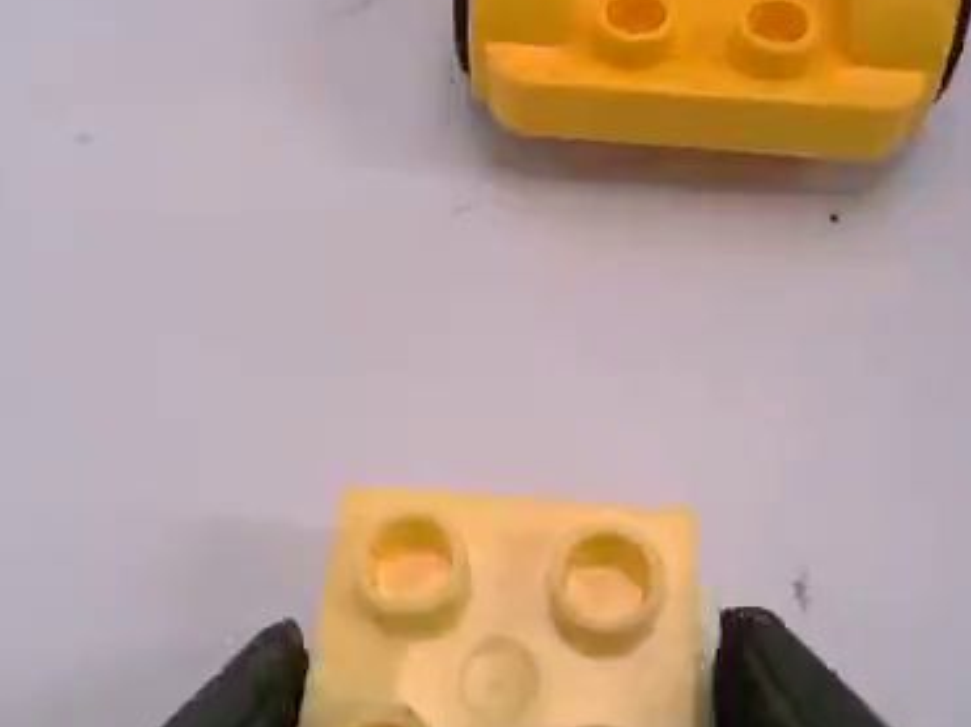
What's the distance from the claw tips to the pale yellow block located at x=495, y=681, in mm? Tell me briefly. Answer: Straight-line range from the fingertips to the pale yellow block located at x=495, y=681: 18 mm.
